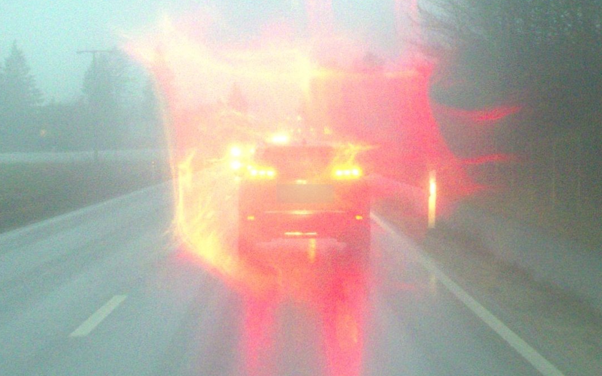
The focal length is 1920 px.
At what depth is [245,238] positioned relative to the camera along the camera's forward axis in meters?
24.3

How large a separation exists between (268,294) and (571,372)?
38.9 ft

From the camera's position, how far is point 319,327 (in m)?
24.5

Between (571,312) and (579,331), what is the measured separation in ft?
7.77

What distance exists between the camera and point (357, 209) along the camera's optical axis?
24.4 meters

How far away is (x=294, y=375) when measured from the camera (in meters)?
24.4

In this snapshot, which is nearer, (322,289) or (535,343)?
(535,343)

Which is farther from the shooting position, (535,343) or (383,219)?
(383,219)

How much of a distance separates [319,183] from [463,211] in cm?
1073

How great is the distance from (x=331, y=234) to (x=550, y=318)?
25.4 ft

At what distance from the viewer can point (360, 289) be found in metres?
24.3

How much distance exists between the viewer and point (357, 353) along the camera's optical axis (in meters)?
24.3

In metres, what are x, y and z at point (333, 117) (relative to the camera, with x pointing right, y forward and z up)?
(0.42, 24.55, 0.89)

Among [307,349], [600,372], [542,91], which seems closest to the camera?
[600,372]

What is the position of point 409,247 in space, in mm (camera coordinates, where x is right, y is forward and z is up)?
(1364, 24323, -745)

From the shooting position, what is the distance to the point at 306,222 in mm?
24359

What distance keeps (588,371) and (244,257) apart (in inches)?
431

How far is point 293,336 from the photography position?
80.1ft

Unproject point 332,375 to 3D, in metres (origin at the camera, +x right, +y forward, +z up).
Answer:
(0.41, 24.39, -2.36)

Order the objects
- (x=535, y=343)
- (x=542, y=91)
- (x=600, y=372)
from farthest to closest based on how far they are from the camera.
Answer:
(x=542, y=91) → (x=535, y=343) → (x=600, y=372)

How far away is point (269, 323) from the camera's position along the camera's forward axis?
960 inches

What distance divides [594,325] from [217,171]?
7.76 metres
